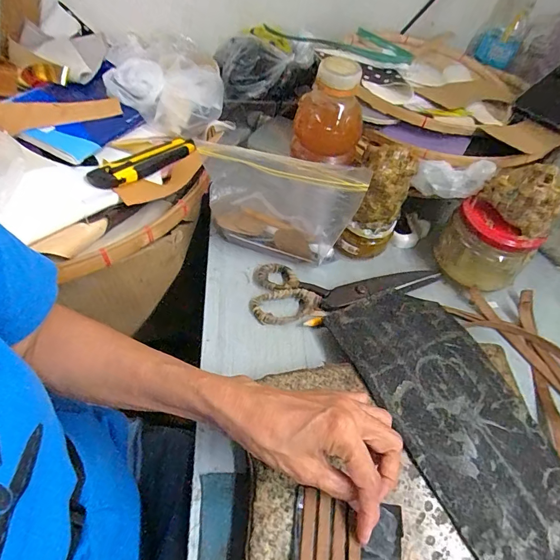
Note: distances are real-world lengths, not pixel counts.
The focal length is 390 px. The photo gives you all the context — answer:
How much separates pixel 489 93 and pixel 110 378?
0.577 meters

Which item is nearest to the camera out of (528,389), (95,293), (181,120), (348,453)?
(348,453)

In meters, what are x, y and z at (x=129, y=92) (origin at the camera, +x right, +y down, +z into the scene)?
(-0.202, -0.251, 0.525)

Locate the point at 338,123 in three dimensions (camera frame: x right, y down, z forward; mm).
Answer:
(58, -155, 387)

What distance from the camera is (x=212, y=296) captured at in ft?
1.429

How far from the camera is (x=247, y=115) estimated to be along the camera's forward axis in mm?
603

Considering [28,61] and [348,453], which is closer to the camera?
[348,453]

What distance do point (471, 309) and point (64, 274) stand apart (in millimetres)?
436

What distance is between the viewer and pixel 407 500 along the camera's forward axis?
306 mm

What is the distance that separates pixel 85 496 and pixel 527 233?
474 mm

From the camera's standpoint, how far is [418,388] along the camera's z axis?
35.6 cm

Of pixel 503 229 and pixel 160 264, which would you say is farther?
pixel 160 264

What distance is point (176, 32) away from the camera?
0.571 metres

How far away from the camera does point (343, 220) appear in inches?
16.39

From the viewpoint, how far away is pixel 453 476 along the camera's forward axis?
0.314 m

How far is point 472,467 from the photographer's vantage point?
0.319m

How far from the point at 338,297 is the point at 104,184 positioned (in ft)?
0.977

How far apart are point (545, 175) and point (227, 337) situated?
34.4 cm

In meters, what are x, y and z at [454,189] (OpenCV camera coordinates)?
(0.191, -0.099, 0.429)

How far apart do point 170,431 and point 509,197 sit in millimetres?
448

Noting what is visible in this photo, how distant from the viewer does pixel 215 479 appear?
0.327m

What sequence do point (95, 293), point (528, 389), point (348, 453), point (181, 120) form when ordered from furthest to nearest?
point (181, 120) → point (95, 293) → point (528, 389) → point (348, 453)

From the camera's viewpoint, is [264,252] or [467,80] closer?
[264,252]
